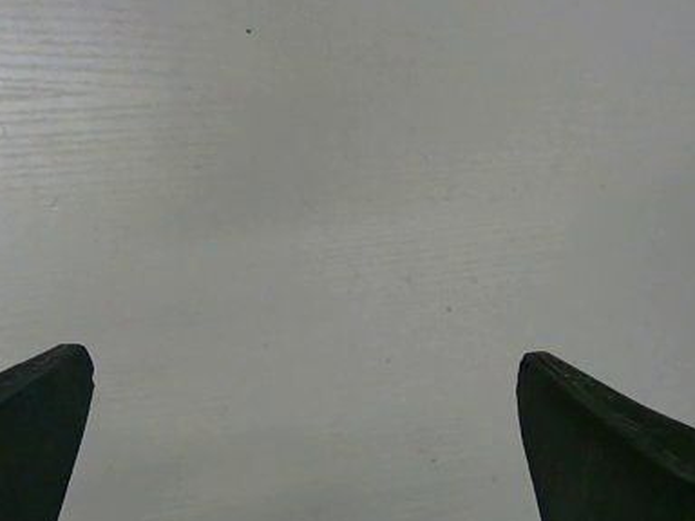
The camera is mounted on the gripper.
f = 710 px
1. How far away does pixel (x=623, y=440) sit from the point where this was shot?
The distance from the camera to pixel (x=623, y=440) is 9.7 centimetres.
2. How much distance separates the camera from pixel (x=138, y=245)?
The z-distance from the camera to pixel (x=138, y=245) is 29.9 centimetres.
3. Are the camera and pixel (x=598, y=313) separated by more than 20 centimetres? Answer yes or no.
Yes
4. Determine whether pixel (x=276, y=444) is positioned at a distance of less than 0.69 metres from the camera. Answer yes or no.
Yes
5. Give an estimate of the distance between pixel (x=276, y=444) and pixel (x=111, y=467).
A string stretched from pixel (x=276, y=444) to pixel (x=111, y=467) would measure 7.1 centimetres.
